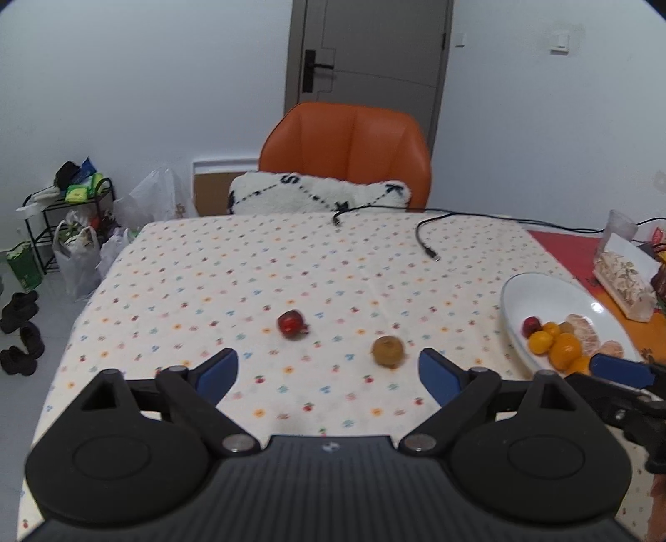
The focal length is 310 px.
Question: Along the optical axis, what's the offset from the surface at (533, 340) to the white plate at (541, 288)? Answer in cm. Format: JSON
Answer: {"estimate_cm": 6.6}

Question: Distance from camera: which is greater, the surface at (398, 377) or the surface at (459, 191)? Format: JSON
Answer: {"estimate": "surface at (459, 191)"}

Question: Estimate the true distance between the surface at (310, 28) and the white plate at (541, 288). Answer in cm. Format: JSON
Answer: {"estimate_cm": 158.3}

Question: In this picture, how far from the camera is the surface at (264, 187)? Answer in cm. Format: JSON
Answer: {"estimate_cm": 77.0}

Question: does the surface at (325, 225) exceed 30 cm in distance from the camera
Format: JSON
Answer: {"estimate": true}

